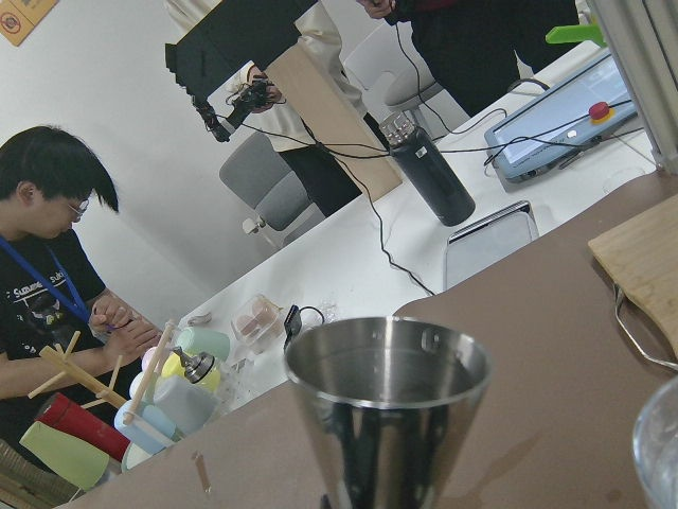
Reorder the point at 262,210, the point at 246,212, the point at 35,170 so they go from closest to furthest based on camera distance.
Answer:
the point at 35,170
the point at 262,210
the point at 246,212

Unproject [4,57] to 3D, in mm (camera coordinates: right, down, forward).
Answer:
(-1481, -883, 2163)

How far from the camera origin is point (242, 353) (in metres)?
1.075

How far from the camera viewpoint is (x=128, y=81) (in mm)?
2266

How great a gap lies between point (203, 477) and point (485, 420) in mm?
411

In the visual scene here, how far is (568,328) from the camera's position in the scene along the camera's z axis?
0.454 m

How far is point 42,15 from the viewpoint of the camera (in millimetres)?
2089

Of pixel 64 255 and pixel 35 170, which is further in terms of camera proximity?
pixel 64 255

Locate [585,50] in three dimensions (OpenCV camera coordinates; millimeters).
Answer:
(521, -439, 1041)

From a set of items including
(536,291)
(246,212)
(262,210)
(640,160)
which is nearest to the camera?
(536,291)

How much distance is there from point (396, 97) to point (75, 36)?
145.5 centimetres

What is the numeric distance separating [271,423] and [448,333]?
0.473 m

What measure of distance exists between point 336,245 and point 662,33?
81.5 cm

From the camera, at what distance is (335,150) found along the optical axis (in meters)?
1.132

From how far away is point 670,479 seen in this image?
0.508ft

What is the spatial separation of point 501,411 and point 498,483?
0.063m

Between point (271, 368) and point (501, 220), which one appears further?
point (271, 368)

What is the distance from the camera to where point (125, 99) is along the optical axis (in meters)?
2.304

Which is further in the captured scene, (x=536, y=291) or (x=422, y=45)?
(x=422, y=45)

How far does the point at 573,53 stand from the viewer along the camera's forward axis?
106.9 cm

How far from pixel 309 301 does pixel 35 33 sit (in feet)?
6.452

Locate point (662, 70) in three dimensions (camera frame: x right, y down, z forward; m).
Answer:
(0.290, -0.168, 0.440)

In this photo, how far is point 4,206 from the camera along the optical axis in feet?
3.608
